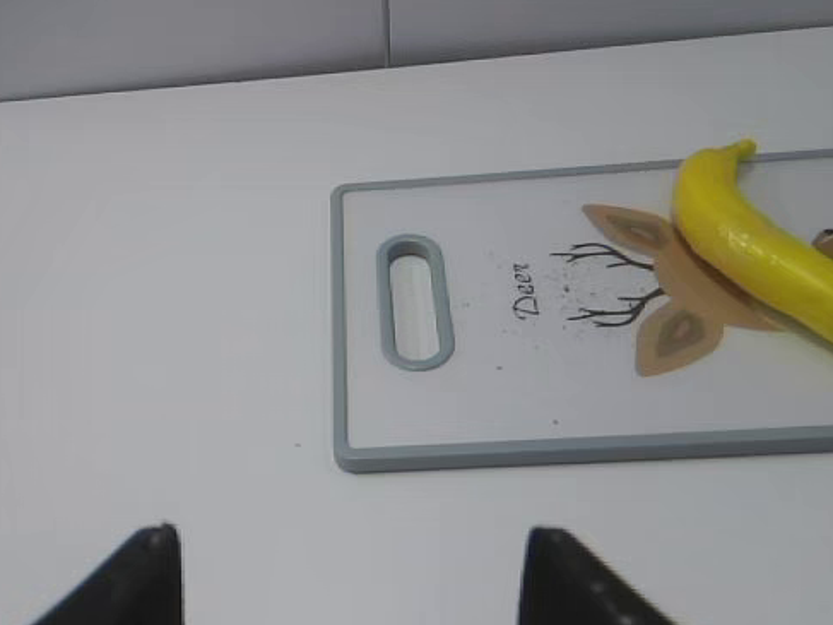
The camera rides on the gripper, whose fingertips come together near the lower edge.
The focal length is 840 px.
**Should the hand be moved left or right to match up with the cutting board at 529,315?**
right

**Based on this wrist cam shot, is the banana at 777,267 left of where the TCP is now? True or false?**
False

**How far forward is the banana at 777,267, measured from the fingertips along where the gripper points, in centimetres?**
33.3

**Along the direction of approach, how far does the cutting board at 529,315 lie ahead of the tips, in centimetres?**
35.2

